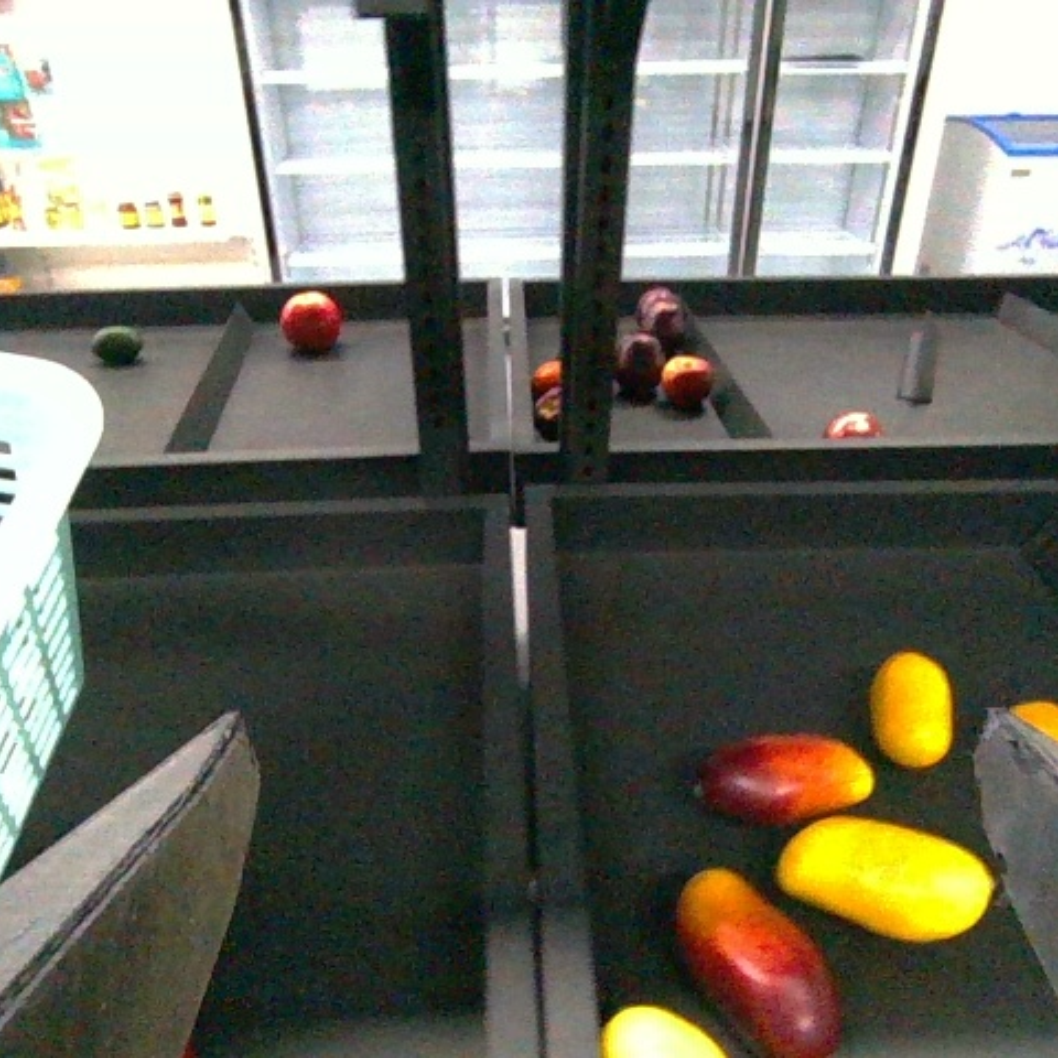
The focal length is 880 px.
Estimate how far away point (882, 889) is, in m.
0.52
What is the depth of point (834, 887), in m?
0.53
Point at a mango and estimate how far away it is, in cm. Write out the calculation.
Location: (752, 959)
Endpoints: (721, 1006), (799, 928)
Apparent span = √((799 − 721)² + (1006 − 928)²) = 110 px
Physical span ≈ 6.1 cm
Depth = focal length × physical span ÷ apparent span = 880 × 6.1 ÷ 110 = 48.8 cm
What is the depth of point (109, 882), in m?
0.07
